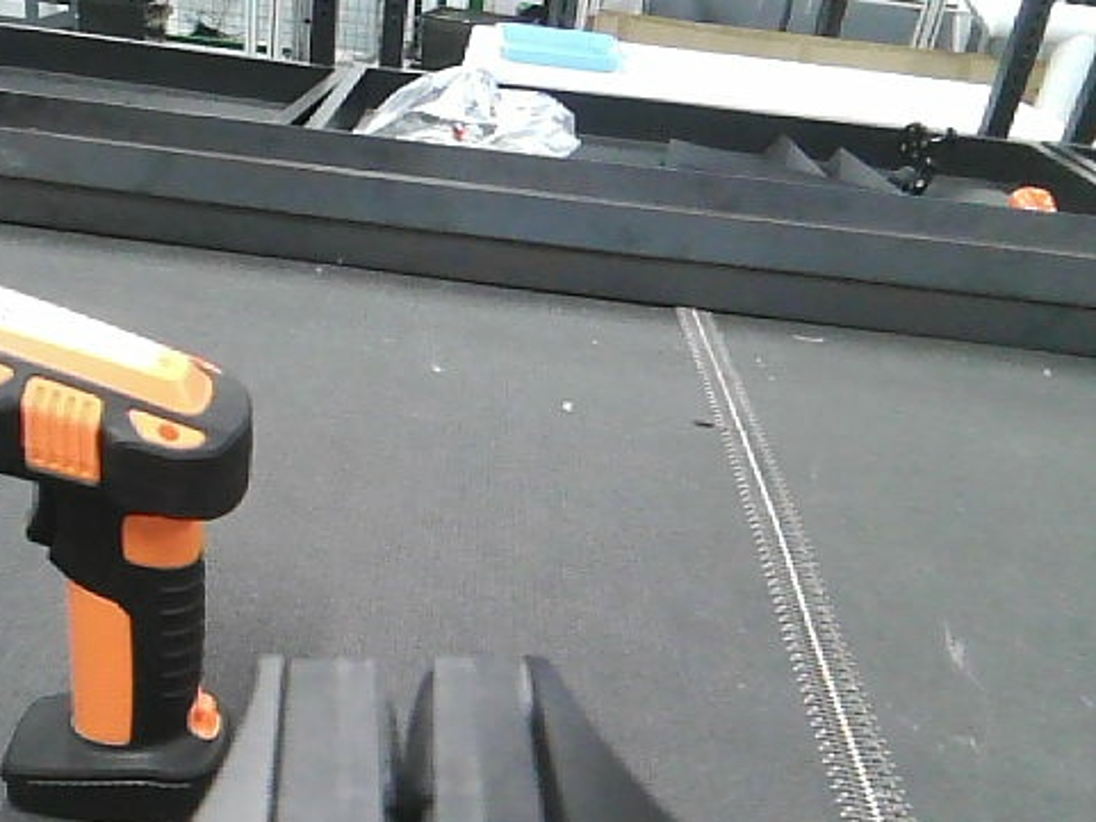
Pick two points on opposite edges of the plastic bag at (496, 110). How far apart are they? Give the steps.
Real size ~ 27.0 cm
Edge pixels: (389, 99), (573, 119)
Apparent size = sqrt((573 - 389)**2 + (119 - 99)**2) = 185 px
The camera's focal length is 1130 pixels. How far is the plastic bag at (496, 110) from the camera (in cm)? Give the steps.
Depth = focal length * real size / apparent size = 1130 * 27.0 / 185 = 164.9 cm
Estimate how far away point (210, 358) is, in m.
0.746
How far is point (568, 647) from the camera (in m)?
0.512
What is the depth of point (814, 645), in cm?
53.3
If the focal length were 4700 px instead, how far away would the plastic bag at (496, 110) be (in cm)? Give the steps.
Depth = focal length * real size / apparent size = 4700 * 27.0 / 185 = 685.9 cm
